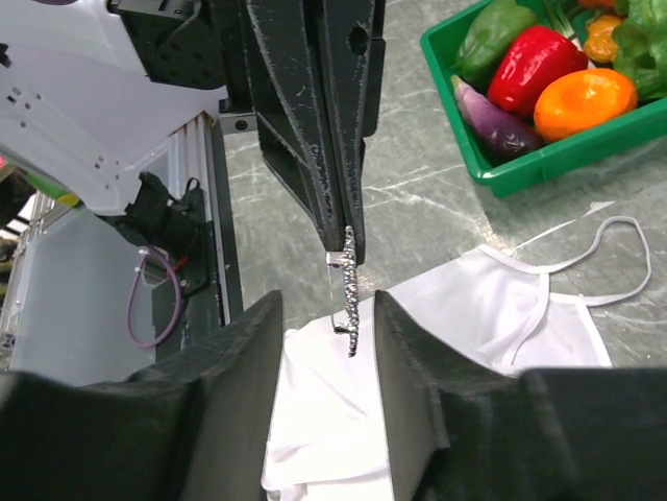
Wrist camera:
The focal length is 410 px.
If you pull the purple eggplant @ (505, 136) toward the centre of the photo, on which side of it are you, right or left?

left

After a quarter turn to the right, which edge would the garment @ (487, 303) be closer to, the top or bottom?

bottom

